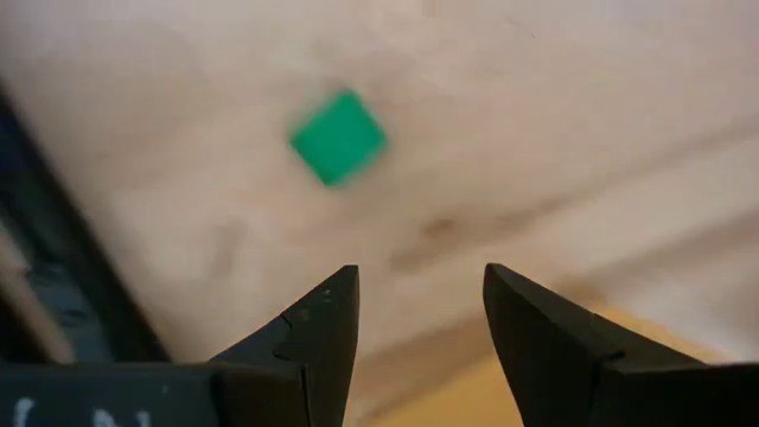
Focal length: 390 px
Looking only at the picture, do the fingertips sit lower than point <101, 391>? no
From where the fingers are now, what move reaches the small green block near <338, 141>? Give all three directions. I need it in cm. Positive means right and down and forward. (-3.0, -2.8, 7.8)
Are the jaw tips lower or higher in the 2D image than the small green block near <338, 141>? lower
